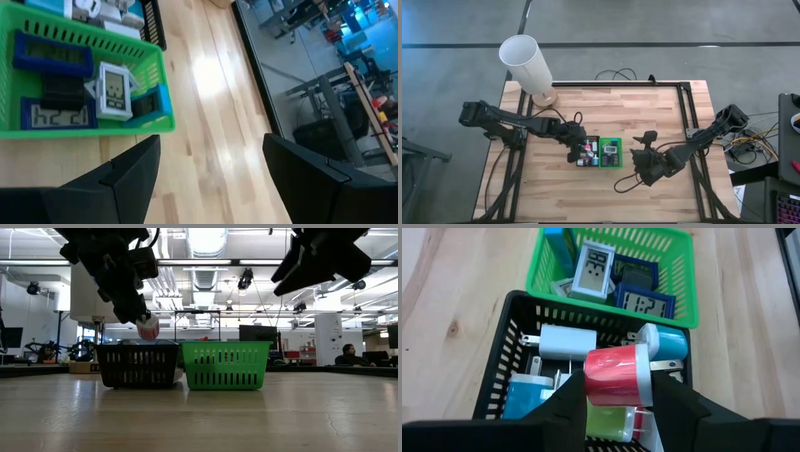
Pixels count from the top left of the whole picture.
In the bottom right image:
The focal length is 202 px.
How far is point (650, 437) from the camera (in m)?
0.147
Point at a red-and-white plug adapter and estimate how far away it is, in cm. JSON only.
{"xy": [616, 376], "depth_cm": 9.8}
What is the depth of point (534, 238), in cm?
23.0
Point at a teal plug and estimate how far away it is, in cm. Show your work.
Location: (670, 343)
Edges: (627, 337), (687, 349)
Apparent span = √((687 - 627)² + (349 - 337)²) = 61 px
True span ≈ 5.1 cm
Depth = focal length × true span / apparent span = 202 × 5.1 / 61 = 16.9 cm
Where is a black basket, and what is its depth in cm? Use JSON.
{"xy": [511, 334], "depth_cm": 15.4}
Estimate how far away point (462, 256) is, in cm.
20.2
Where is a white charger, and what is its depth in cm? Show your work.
Location: (567, 342)
Edges: (521, 339), (596, 345)
Apparent span = √((596 - 521)² + (345 - 339)²) = 75 px
True span ≈ 6.2 cm
Depth = focal length × true span / apparent span = 202 × 6.2 / 75 = 16.7 cm
